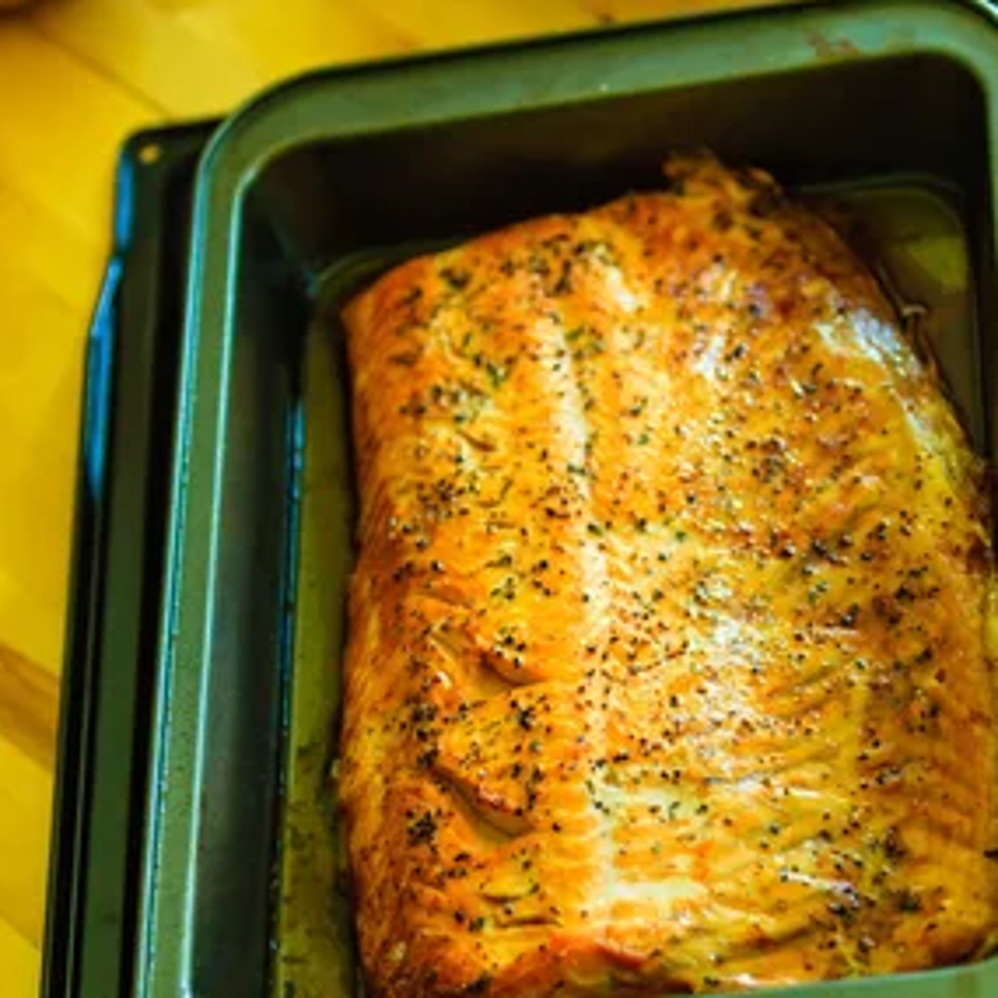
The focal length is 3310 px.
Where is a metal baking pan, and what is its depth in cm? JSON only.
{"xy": [285, 523], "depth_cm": 104.8}
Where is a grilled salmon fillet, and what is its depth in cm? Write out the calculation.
Location: (663, 621)
Opposite edges: (642, 194), (684, 985)
Span in pixels = √((684 - 642)² + (985 - 194)²) = 792 px
True span ≈ 23.2 cm
Depth = focal length · true span / span in pixels = 3310 · 23.2 / 792 = 97.0 cm
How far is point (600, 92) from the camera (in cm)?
104.2
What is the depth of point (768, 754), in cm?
94.1
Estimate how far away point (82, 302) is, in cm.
113.2
